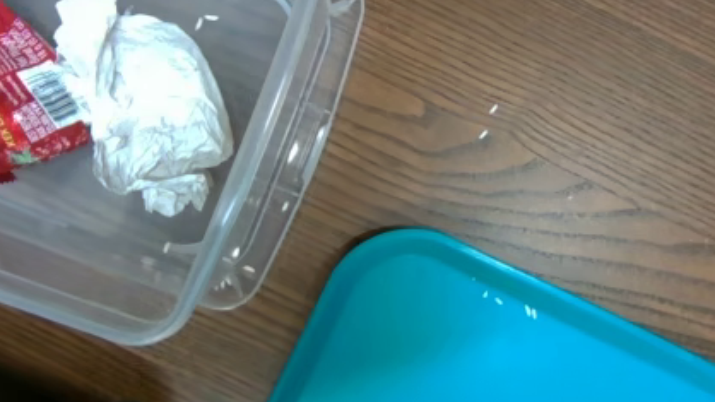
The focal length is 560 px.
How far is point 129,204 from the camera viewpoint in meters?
0.308

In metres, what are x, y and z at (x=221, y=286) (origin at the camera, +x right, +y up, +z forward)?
(-0.072, -0.046, 0.306)

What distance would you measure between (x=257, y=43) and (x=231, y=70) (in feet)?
0.064

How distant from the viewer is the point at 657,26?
29.9 centimetres

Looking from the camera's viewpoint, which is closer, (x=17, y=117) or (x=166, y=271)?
(x=17, y=117)

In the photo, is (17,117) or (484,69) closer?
(17,117)

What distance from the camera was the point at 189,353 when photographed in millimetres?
309

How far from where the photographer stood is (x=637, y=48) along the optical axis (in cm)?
29.9

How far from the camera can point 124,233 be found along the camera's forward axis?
0.308m

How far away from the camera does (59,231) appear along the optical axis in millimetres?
311

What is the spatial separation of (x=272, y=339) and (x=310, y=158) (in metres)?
0.101

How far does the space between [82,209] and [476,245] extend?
0.211 metres

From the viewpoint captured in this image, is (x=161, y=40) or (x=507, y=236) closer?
(x=161, y=40)

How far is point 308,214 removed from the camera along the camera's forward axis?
1.006ft

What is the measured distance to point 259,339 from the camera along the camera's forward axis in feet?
1.006

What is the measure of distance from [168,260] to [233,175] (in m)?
0.065

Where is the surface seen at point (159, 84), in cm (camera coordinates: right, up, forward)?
(-9.0, 5.3, 27.0)

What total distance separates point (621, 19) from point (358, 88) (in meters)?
0.151

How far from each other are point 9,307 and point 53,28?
15.0 centimetres

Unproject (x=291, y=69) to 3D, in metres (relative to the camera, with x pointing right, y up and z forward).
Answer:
(-0.032, 0.066, 0.290)

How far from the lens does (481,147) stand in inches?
11.90
